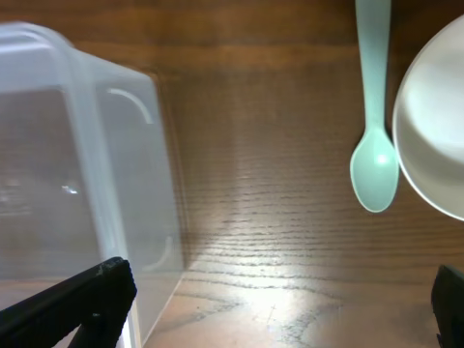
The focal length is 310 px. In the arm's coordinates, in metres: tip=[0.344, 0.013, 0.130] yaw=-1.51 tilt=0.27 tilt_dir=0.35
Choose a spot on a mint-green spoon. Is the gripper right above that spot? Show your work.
Mint-green spoon: at (374, 165)
Going straight down, the gripper lands at: (294, 188)
Error right in the picture ~ 0.055 m
Error up in the picture ~ 0.019 m
Picture right, in the arm's axes = (cos(yaw), sin(yaw)) = (cos(-1.51), sin(-1.51)) = (0.061, -0.998)
Picture up, in the arm's axes = (-sin(yaw), cos(yaw)) = (0.998, 0.061)
Move = error right * picture right + error up * picture up = 0.055 * (0.061, -0.998) + 0.019 * (0.998, 0.061) = (0.022, -0.054) m
Target = tip + move = (0.344, 0.013) + (0.022, -0.054) = (0.366, -0.041) m
Distance to move = sqrt(0.022**2 + (-0.054)**2) = 0.058 m
Lined up (within 0.02 m)? 0.058 >= 0.02, so no
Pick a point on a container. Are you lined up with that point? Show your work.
Container: at (73, 204)
Going straight down, the gripper lands at: (294, 188)
Error right in the picture ~ -0.179 m
Error up in the picture ~ -0.019 m
Picture right, in the arm's axes = (cos(yaw), sin(yaw)) = (cos(-1.51), sin(-1.51)) = (0.061, -0.998)
Picture up, in the arm's axes = (-sin(yaw), cos(yaw)) = (0.998, 0.061)
Move = error right * picture right + error up * picture up = -0.179 * (0.061, -0.998) + (-0.019) * (0.998, 0.061) = (-0.030, 0.177) m
Target = tip + move = (0.344, 0.013) + (-0.030, 0.177) = (0.314, 0.190) m
Distance to move = sqrt((-0.030)**2 + 0.177**2) = 0.180 m
Lined up (within 0.02 m)? 0.180 >= 0.02, so no
